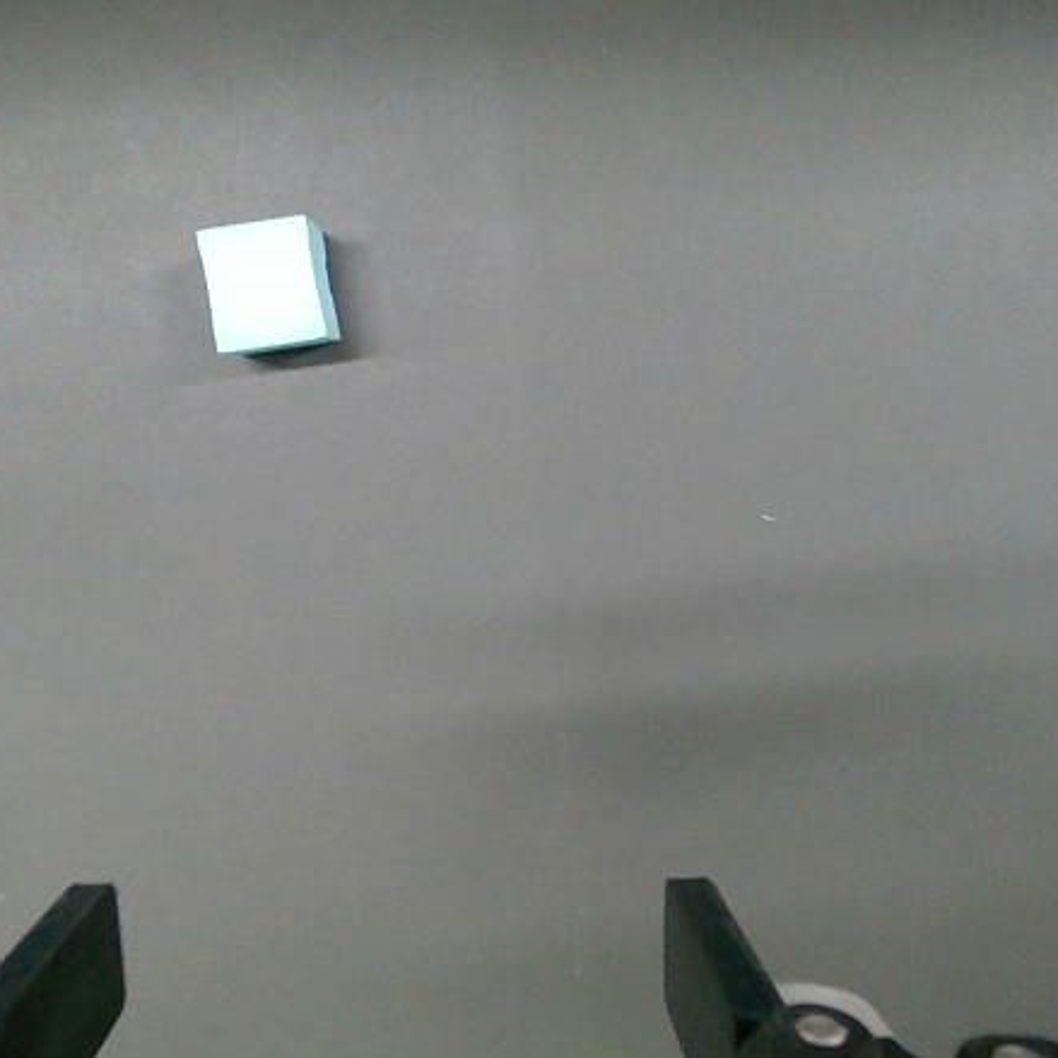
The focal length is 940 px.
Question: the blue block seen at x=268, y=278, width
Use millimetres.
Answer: About 63 millimetres.

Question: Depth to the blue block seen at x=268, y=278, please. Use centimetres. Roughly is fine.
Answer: About 48 centimetres.

